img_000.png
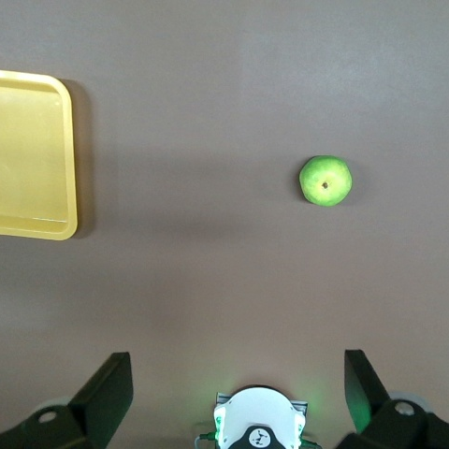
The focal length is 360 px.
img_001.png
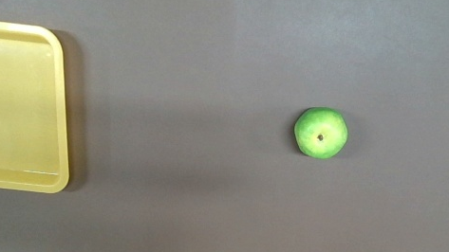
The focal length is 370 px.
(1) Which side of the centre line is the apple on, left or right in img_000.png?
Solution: Right
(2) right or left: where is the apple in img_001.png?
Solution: Right
